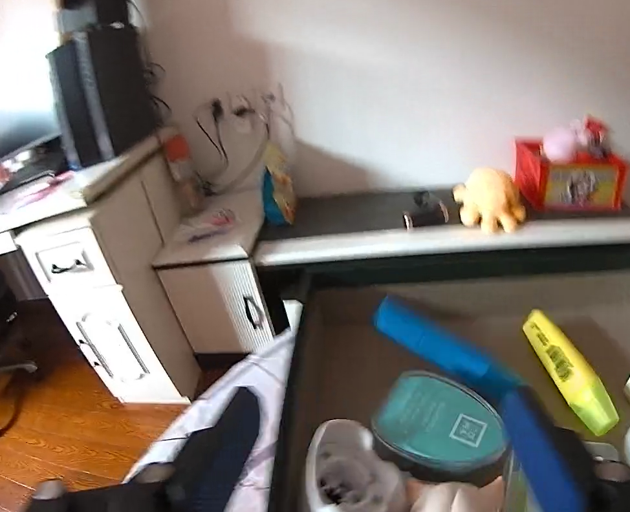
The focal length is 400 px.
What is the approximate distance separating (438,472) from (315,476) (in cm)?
6.1

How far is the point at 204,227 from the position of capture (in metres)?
1.12

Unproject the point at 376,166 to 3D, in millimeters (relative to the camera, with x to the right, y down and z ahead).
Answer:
(192, -289, 1250)

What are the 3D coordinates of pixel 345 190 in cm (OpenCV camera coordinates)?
(9.8, -21.6, 130.2)

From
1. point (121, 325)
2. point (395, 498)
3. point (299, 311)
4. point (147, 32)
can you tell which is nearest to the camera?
point (395, 498)

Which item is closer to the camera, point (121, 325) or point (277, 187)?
point (121, 325)

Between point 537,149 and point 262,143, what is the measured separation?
0.87 meters

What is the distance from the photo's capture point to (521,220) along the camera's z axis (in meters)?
0.98

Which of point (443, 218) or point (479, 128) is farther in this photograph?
point (479, 128)

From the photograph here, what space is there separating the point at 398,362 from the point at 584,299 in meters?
0.16

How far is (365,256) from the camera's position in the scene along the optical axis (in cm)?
97.6

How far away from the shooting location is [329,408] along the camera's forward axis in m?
0.23

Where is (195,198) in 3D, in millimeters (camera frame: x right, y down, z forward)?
(-387, -187, 1238)

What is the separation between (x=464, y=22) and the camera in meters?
0.98

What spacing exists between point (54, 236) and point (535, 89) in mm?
1426

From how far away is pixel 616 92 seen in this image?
0.99 meters

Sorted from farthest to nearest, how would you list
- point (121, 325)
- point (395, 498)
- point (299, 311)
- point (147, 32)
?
point (147, 32)
point (121, 325)
point (299, 311)
point (395, 498)

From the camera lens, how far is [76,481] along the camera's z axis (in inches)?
36.75

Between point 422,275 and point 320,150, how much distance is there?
1032 millimetres

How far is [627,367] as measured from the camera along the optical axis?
0.690 ft

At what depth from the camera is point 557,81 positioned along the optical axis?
3.338ft

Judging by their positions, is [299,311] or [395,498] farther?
[299,311]

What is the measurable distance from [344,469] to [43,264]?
3.434 feet
